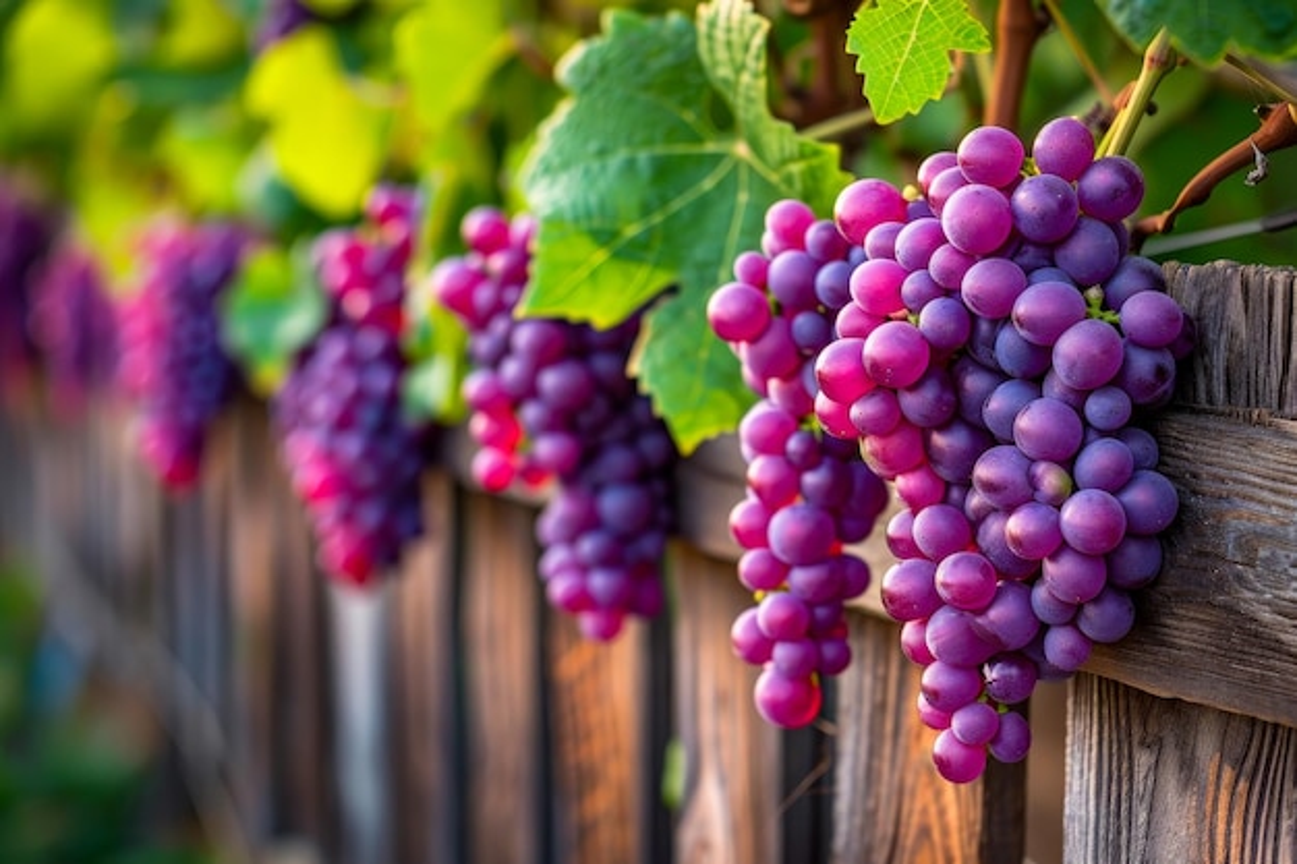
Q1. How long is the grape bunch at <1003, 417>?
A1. 18.0 cm.

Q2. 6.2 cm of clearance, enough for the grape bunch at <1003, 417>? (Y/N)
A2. N.

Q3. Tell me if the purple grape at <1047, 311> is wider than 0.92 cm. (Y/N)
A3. Y.

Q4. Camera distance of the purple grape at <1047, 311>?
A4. 61.3 cm.

